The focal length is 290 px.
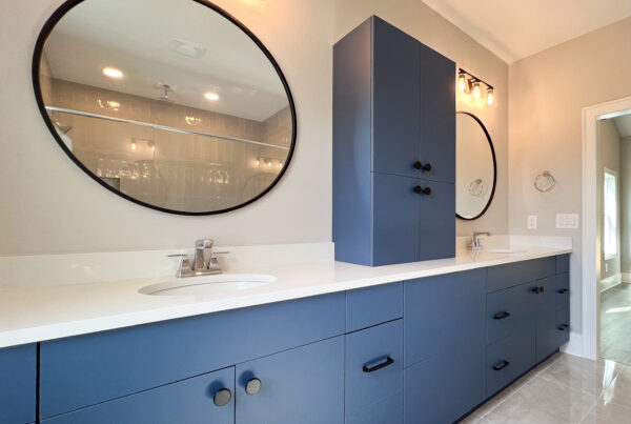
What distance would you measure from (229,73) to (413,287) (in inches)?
49.6

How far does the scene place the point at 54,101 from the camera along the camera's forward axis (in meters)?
0.99

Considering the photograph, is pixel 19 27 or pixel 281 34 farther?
pixel 281 34

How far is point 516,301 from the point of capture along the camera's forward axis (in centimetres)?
179

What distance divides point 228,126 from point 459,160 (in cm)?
178

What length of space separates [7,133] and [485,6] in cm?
278

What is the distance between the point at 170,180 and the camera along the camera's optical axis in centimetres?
118

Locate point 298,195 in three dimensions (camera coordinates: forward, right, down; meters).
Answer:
(1.53, -0.09, -0.09)

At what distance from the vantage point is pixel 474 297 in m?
1.51

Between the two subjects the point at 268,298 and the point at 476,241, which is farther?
the point at 476,241

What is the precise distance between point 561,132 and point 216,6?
279 centimetres

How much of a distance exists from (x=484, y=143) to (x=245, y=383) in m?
2.61

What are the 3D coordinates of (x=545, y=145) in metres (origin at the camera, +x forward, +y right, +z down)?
(2.57, 2.01, -0.58)

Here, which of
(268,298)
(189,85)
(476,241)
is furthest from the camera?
(476,241)

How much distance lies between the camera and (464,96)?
7.74ft

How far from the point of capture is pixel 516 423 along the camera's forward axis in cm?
152

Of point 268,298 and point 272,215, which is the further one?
point 272,215

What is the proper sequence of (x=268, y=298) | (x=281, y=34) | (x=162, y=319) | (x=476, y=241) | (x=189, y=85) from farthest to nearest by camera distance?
(x=476, y=241)
(x=281, y=34)
(x=189, y=85)
(x=268, y=298)
(x=162, y=319)

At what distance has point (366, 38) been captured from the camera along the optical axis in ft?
4.75

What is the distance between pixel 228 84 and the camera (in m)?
1.34

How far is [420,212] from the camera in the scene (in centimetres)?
160

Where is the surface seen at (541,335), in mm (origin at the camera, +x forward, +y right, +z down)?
(2029, 1564, 853)

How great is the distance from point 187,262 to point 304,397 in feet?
2.12
